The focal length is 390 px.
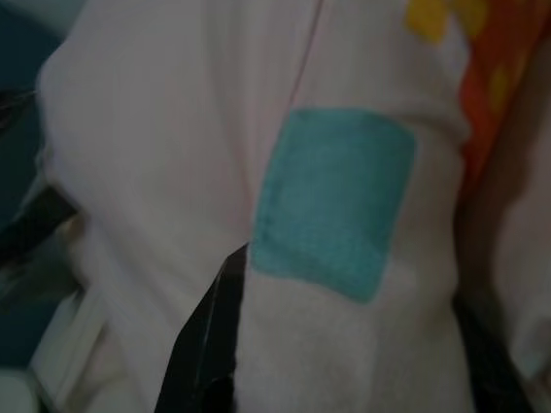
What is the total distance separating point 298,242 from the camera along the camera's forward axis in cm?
6.3

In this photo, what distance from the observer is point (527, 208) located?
85 mm

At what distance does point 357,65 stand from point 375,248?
32 mm

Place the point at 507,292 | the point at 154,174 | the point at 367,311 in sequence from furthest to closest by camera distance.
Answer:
the point at 154,174, the point at 507,292, the point at 367,311

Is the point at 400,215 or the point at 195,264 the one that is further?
the point at 195,264

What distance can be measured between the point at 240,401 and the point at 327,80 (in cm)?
5.5

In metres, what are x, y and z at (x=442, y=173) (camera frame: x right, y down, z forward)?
(0.030, -0.006, 0.070)

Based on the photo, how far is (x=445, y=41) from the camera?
0.070 meters

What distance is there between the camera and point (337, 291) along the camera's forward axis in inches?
2.36

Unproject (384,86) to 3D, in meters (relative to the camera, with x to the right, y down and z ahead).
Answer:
(0.019, -0.020, 0.066)

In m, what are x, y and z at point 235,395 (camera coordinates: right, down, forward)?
(-0.006, 0.030, 0.063)

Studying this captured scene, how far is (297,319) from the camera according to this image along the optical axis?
0.199 feet

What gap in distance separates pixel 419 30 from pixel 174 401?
0.076m

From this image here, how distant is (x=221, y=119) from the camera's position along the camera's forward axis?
103 mm

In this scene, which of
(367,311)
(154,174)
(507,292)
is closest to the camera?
(367,311)

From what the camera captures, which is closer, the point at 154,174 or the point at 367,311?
the point at 367,311

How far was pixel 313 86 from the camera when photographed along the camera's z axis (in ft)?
0.228

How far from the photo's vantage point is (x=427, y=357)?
0.196 ft

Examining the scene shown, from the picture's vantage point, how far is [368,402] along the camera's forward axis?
0.055 metres

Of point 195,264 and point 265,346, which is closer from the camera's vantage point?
point 265,346

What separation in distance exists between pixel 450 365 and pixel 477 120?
0.045 m

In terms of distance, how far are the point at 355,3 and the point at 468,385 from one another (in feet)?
0.230
